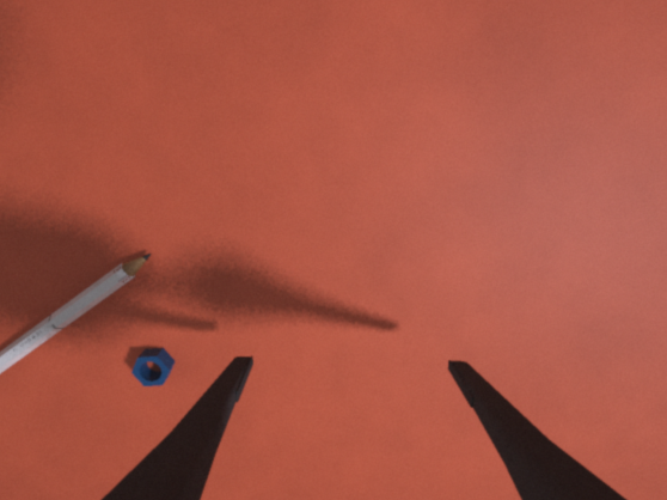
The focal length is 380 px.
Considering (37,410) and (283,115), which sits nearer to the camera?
(283,115)

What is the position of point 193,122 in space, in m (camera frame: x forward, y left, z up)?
(0.163, 0.060, 0.054)

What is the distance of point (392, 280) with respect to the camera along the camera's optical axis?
186mm

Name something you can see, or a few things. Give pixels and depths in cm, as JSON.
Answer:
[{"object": "pencil", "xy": [42, 331], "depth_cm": 17.6}, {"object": "nut", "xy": [152, 375], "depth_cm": 18.9}]

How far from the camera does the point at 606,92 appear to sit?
168mm

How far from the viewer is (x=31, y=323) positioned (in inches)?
7.20

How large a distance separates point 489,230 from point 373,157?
6.5 cm

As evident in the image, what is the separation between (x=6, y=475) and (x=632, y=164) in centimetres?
35.5

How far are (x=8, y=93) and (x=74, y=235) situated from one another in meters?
0.06

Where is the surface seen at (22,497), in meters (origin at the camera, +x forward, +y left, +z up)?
(0.209, 0.175, -0.138)

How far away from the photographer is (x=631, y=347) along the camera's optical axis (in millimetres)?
201

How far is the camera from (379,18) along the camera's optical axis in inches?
6.16

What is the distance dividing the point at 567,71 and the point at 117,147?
0.20m

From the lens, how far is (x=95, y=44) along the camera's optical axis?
154 mm

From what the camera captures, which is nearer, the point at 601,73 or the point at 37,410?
the point at 601,73

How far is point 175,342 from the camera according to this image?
0.19 metres

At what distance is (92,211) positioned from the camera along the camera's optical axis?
171mm
